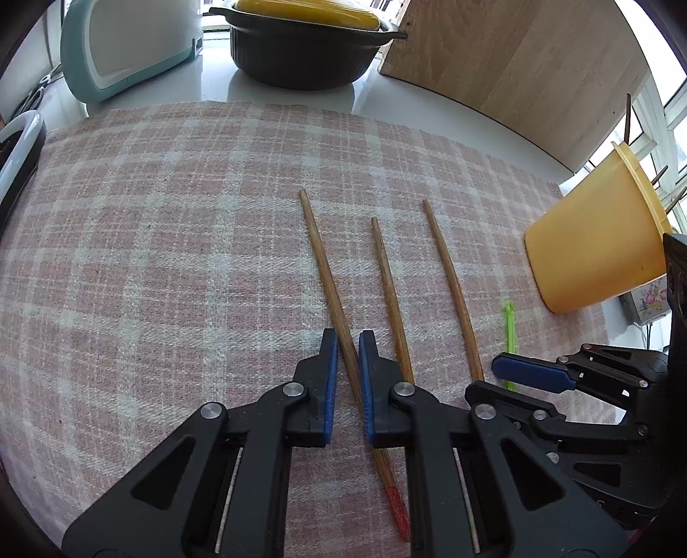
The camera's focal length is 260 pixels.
**Would you say the spot at pixel (204, 127) or the spot at pixel (172, 301) is farther from the camera?**
spot at pixel (204, 127)

**Between the spot at pixel (189, 250) and the spot at pixel (500, 353), which is further from where the shot was taken?**
spot at pixel (500, 353)

**how much behind the spot at pixel (361, 338) is the spot at pixel (466, 302)
(in mm) No need to be exact.**
48

**Distance of the spot at pixel (435, 262) from the lens, in mm? No need to be exact.**
166

**Next, the distance between the spot at pixel (361, 338) and the spot at pixel (204, 127). (in mm) No need to be exact.**
183

**need distance the spot at pixel (189, 250) to the spot at pixel (435, 262)
(in mm) No need to be exact.**
148

